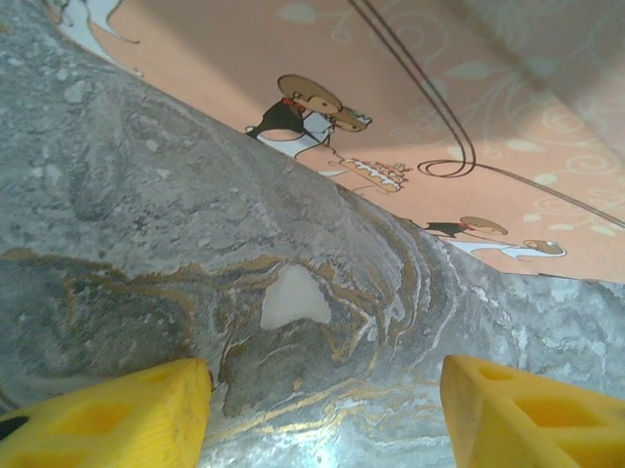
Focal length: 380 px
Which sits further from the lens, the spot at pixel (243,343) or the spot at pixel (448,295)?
the spot at pixel (448,295)
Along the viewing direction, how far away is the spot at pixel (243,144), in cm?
10.0cm
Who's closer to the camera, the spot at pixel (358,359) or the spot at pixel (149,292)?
the spot at pixel (149,292)
